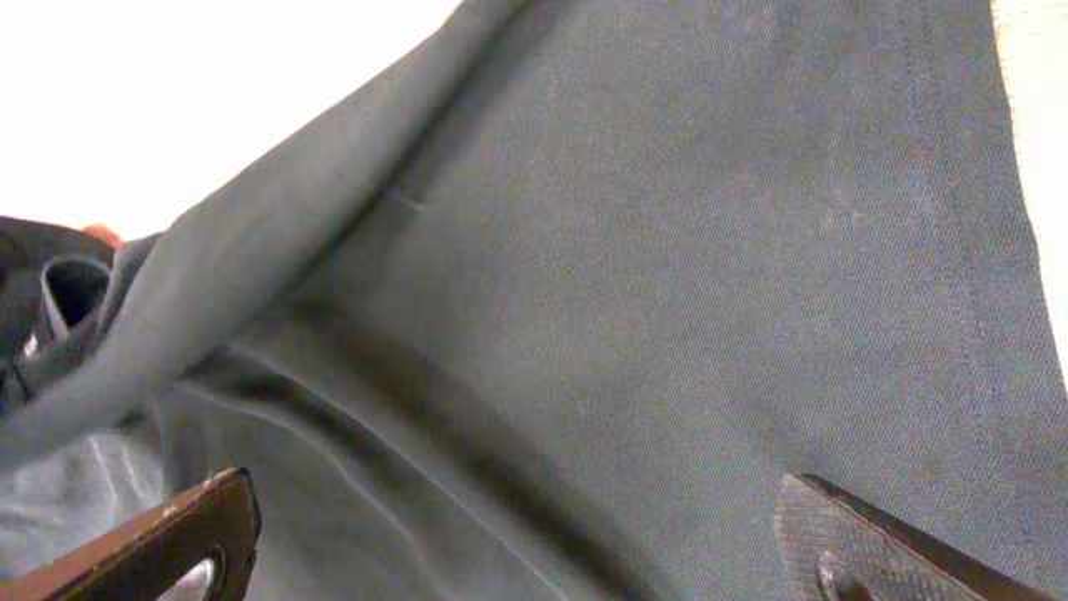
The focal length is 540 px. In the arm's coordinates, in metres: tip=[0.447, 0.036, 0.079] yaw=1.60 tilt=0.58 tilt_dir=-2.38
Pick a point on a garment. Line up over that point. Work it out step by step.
Garment: pixel (621, 274)
Going straight down, the gripper lands at: (638, 404)
Gap right in the picture ≈ -0.006 m
Gap up in the picture ≈ 0.042 m
Picture right, in the arm's axes = (cos(yaw), sin(yaw)) = (cos(1.60), sin(1.60)) = (-0.029, 1.000)
Picture up, in the arm's axes = (-sin(yaw), cos(yaw)) = (-1.000, -0.029)
Move = gap right × picture right + gap up × picture up = -0.006 × (-0.029, 1.000) + 0.042 × (-1.000, -0.029) = (-0.042, -0.007) m
Target = tip + move = (0.447, 0.036) + (-0.042, -0.007) = (0.405, 0.029) m
Length of the move = √((-0.042)² + (-0.007)²) = 0.043 m
Lined up already (within 0.02 m)? 0.043 ≥ 0.02, so no
